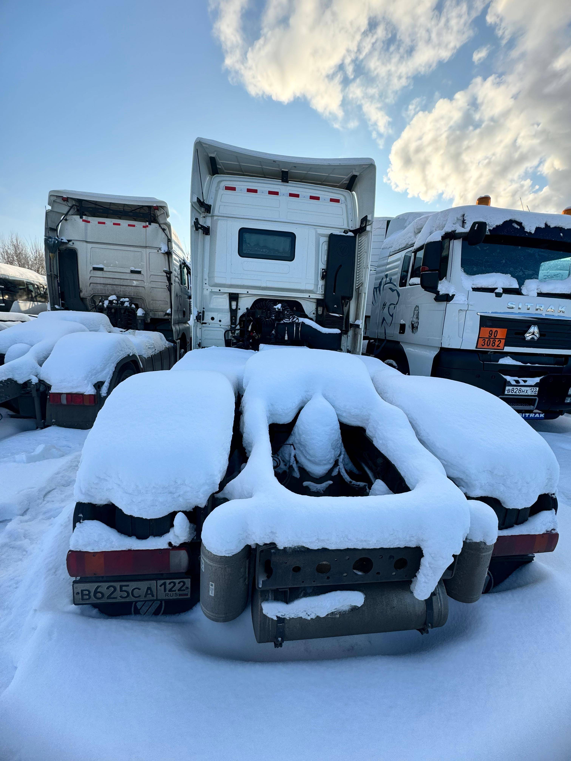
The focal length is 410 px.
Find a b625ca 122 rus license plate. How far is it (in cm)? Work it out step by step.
Position in the image: (129, 591)
Edges: (73, 594), (189, 588)
Apparent size = √((189 - 73)² + (594 - 588)²) = 116 px
Actual size ≈ 58.3 cm
Distance from the camera = focal length · actual size / apparent size = 410 · 58.3 / 116 = 206.1 cm
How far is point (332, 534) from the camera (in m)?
1.820
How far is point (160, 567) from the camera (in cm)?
205.1
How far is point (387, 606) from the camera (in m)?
1.981
